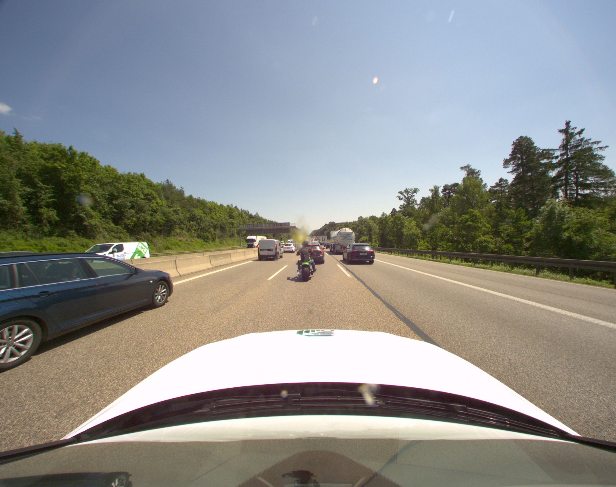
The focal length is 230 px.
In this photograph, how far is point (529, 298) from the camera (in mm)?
5920

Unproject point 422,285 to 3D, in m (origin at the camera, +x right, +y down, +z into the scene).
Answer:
(3.77, 1.47, 7.88)

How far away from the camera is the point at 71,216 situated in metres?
35.2

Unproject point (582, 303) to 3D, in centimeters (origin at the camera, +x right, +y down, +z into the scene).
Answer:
(632, 141, 539)

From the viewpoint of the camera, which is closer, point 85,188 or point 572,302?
point 572,302

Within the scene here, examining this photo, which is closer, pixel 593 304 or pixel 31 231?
pixel 593 304

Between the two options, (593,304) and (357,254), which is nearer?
(593,304)

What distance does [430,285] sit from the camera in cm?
776

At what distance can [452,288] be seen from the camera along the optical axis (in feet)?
24.4

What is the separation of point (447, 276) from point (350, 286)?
15.7 feet

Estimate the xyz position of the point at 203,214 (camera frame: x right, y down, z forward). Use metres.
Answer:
(-36.84, -9.29, 78.11)

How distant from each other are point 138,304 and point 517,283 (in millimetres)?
11173

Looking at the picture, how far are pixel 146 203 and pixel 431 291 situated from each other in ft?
197

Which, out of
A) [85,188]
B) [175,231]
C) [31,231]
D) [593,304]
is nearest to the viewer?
[593,304]

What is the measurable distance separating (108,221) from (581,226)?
72.4 m

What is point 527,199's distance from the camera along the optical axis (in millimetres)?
41553

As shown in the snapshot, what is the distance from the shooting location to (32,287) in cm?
319

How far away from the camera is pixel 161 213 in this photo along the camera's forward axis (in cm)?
5354

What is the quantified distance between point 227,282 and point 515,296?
9.29 meters

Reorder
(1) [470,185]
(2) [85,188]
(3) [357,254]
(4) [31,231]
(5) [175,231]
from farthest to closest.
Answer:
(5) [175,231] > (1) [470,185] > (2) [85,188] > (4) [31,231] > (3) [357,254]

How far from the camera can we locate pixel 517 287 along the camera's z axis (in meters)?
7.25

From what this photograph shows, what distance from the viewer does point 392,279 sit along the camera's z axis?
928cm

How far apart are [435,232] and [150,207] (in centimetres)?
5794
